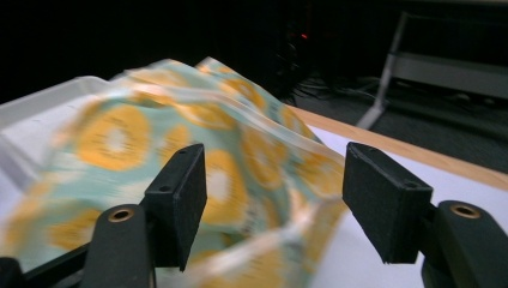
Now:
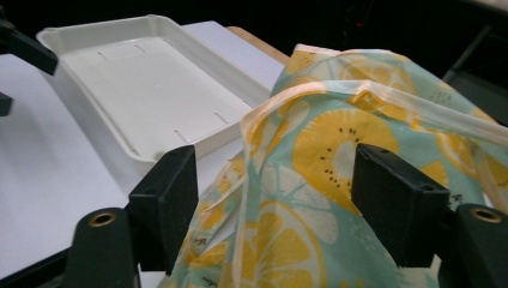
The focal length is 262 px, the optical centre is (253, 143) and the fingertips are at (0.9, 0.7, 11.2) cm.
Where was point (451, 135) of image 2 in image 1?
[194, 105]
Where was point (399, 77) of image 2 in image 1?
[173, 77]
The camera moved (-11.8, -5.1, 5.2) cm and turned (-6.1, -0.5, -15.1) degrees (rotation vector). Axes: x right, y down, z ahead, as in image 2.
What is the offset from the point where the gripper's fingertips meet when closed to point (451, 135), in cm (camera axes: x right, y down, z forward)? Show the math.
Same point in image 1: (194, 105)
Lens distortion: small
Without the rotation = (194, 105) rotated by (6.1, 0.5, 15.1) degrees = (211, 62)
Parallax in x = 211 − 451 = -240 px
Pixels from centre = 211 − 253 = -42 px
Depth = (focal length × move right − pixels from centre × move ahead) ÷ parallax = (262 × (-11.8) − (-42) × 5.2) ÷ (-240) = (-3091.6 − (-218.4)) ÷ (-240) = -2873.2 ÷ (-240) = 12.0 cm
Right of the camera = (x − centre x) × depth ÷ focal length = (451 − 253) × 12.0 ÷ 262 = 9.1 cm
Down from the camera = (y − centre y) × depth ÷ focal length = (135 − 143) × 12.0 ÷ 262 = -0.4 cm
Offset = (right, down, depth) − fingertips = (9.1, -0.4, 12.0) − (0.9, 0.7, 11.2) = (8.2, -1.1, 0.8) cm
If I closed now, would that point be between the fingertips? no
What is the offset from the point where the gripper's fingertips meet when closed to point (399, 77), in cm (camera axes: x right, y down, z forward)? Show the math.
Same point in image 1: (173, 77)
Lens distortion: small
Without the rotation = (173, 77) rotated by (6.1, 0.5, 15.1) degrees = (197, 28)
Parallax in x = 197 − 399 = -202 px
Pixels from centre = 197 − 253 = -56 px
Depth = (focal length × move right − pixels from centre × move ahead) ÷ parallax = (262 × (-11.8) − (-56) × 5.2) ÷ (-202) = (-3091.6 − (-291.2)) ÷ (-202) = -2800.4 ÷ (-202) = 13.9 cm
Right of the camera = (x − centre x) × depth ÷ focal length = (399 − 253) × 13.9 ÷ 262 = 7.7 cm
Down from the camera = (y − centre y) × depth ÷ focal length = (77 − 143) × 13.9 ÷ 262 = -3.5 cm
Offset = (right, down, depth) − fingertips = (7.7, -3.5, 13.9) − (0.9, 0.7, 11.2) = (6.8, -4.2, 2.7) cm
If I closed now, would that point be between the fingertips? no
